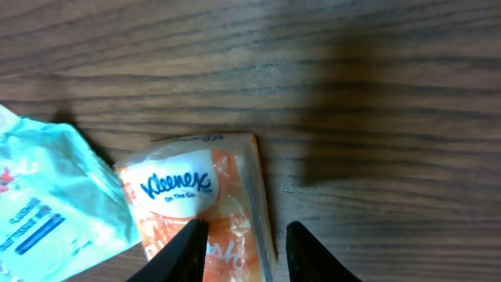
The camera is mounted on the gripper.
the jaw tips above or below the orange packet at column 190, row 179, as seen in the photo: below
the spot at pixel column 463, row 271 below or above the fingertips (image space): below
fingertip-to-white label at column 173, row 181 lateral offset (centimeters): left 2.7
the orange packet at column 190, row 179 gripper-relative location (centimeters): left 2.1; up 2.0; forward 0.5
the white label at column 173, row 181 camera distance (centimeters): 9.2
